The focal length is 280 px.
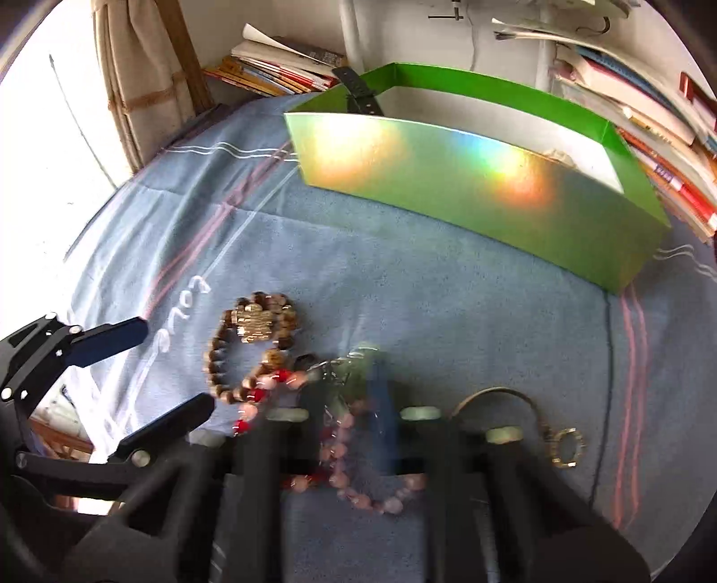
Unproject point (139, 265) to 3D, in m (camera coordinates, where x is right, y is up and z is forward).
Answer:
(-0.215, 0.026, 0.214)

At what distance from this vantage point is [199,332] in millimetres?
162

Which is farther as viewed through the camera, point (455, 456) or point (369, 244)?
point (369, 244)

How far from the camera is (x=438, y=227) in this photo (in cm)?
18.4

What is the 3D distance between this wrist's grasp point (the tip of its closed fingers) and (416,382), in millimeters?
31

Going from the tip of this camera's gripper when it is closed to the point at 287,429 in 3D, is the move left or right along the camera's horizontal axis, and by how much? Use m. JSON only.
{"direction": "left", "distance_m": 0.021}

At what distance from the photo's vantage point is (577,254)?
13.4 centimetres

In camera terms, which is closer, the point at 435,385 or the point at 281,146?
the point at 435,385

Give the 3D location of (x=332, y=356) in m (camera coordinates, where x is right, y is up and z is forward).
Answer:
(-0.012, -0.034, 0.144)

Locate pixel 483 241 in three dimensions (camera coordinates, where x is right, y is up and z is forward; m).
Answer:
(0.088, 0.034, 0.172)

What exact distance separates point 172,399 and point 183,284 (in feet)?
0.299

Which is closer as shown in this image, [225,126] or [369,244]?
[369,244]

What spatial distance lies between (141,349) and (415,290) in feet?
0.655

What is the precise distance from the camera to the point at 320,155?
19.1 centimetres

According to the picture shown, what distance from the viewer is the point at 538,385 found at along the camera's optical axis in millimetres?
117

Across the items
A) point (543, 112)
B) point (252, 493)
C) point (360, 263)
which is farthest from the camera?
point (543, 112)

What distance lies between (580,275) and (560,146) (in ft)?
0.616

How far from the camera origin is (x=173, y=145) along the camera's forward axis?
1.335 feet

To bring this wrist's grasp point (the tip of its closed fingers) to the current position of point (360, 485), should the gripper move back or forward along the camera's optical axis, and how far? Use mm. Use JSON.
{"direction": "back", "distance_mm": 25}

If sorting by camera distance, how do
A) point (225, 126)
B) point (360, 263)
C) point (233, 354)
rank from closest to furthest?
1. point (233, 354)
2. point (360, 263)
3. point (225, 126)

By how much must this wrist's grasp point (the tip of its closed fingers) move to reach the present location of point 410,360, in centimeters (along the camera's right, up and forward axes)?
(2.8, 0.1, 0.7)

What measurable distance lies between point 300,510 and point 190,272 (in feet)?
0.609

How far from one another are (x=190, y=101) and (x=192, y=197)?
35.1 centimetres

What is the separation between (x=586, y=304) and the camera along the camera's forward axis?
0.134 metres

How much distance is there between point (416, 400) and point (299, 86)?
513mm

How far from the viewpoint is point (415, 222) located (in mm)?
190

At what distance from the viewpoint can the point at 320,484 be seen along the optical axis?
0.106 metres
